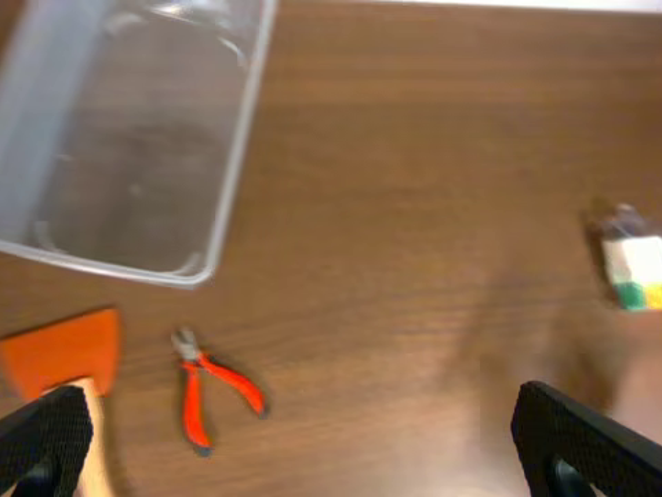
Which way is the red-handled pliers, left or right of the gripper jaws? left
Looking at the image, how far left or right of the fingertips is the orange scraper? Answer in metres. left: 0.206
Determine the axial distance between the fingertips and the red-handled pliers. Answer in metres. 0.246
How far ahead of your fingertips is the orange scraper, counting only the way the gripper faces? Answer in metres. 0.230
